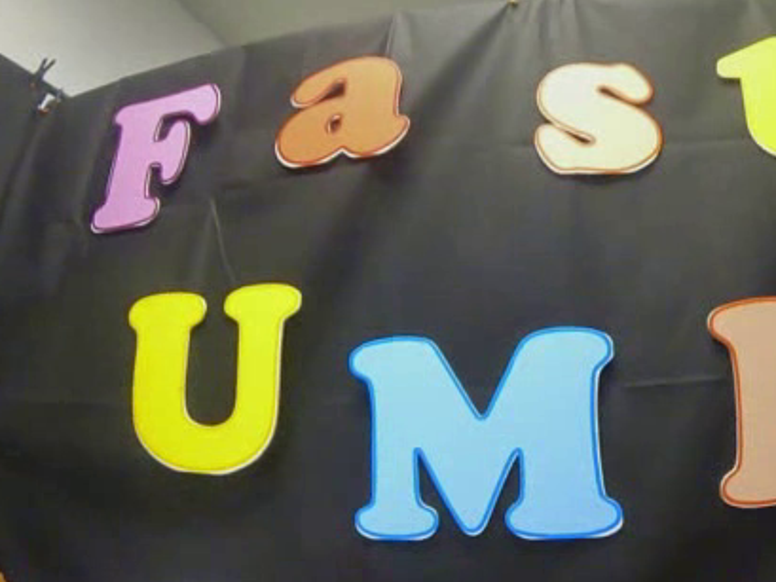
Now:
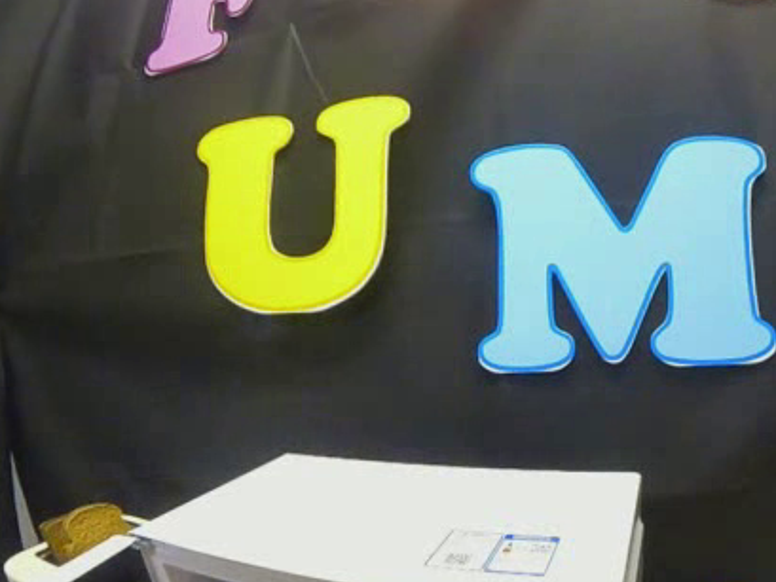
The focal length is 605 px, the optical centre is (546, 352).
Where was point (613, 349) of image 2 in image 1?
[471, 524]
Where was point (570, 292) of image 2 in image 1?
[433, 473]
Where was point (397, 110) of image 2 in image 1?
[291, 299]
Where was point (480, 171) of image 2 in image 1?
[359, 361]
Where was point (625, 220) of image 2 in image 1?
[482, 410]
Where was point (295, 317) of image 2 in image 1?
[205, 476]
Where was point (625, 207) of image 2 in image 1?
[482, 398]
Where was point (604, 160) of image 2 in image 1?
[465, 353]
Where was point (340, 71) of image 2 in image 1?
[249, 251]
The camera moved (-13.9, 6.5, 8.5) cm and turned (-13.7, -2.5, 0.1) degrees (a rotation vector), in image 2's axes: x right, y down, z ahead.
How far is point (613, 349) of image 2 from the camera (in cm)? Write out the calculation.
In image 1: (471, 524)
Lens distortion: too large to triangulate
Depth ≈ 69.2 cm
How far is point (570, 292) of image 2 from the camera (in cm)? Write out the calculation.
In image 1: (433, 473)
Lens distortion: too large to triangulate
Depth ≈ 69.4 cm
